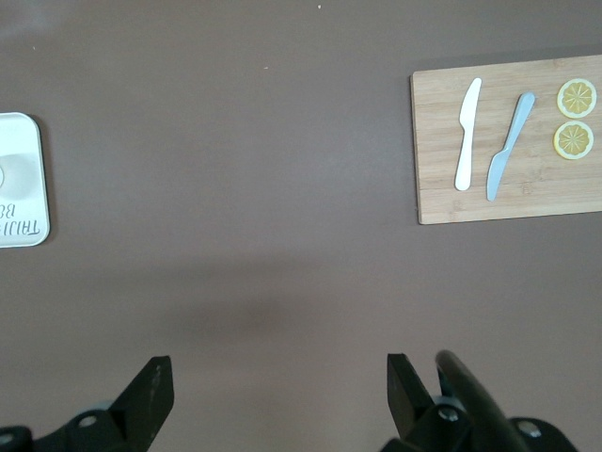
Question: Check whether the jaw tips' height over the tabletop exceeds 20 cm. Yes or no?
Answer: yes

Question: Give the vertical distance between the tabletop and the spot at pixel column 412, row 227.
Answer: Its height is 0.0 cm.

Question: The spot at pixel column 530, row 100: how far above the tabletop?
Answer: Its height is 1.6 cm.

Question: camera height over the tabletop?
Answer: The camera is at 59.5 cm.

